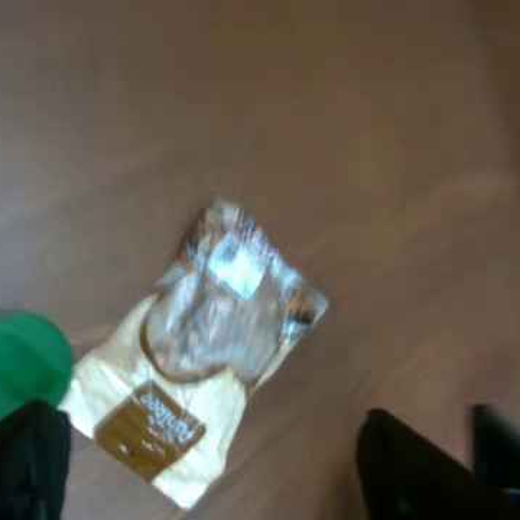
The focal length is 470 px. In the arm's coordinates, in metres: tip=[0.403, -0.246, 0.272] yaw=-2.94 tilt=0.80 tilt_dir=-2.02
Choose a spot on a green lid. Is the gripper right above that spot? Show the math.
Green lid: at (12, 361)
Where the gripper would land: (21, 365)
Error right in the picture ≈ -0.005 m
Error up in the picture ≈ 0.002 m
Picture right, in the arm's axes = (cos(yaw), sin(yaw)) = (cos(-2.94), sin(-2.94)) = (-0.980, -0.200)
Picture up, in the arm's axes = (-sin(yaw), cos(yaw)) = (0.200, -0.980)
Move = error right × picture right + error up × picture up = -0.005 × (-0.980, -0.200) + 0.002 × (0.200, -0.980) = (0.005, -0.001) m
Goal = tip + move = (0.403, -0.246) + (0.005, -0.001) = (0.408, -0.247) m
Length of the move = √(0.005² + (-0.001)²) = 0.005 m
Lined up (within 0.02 m)? 0.005 < 0.02, so yes
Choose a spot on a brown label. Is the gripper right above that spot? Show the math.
Brown label: at (149, 432)
Where the gripper would land: (21, 365)
Error right in the picture ≈ 0.110 m
Error up in the picture ≈ -0.058 m
Picture right, in the arm's axes = (cos(yaw), sin(yaw)) = (cos(-2.94), sin(-2.94)) = (-0.980, -0.200)
Picture up, in the arm's axes = (-sin(yaw), cos(yaw)) = (0.200, -0.980)
Move = error right × picture right + error up × picture up = 0.110 × (-0.980, -0.200) + (-0.058) × (0.200, -0.980) = (-0.119, 0.035) m
Goal = tip + move = (0.403, -0.246) + (-0.119, 0.035) = (0.284, -0.211) m
Length of the move = √((-0.119)² + 0.035²) = 0.124 m
Lined up (within 0.02 m)? 0.124 ≥ 0.02, so no
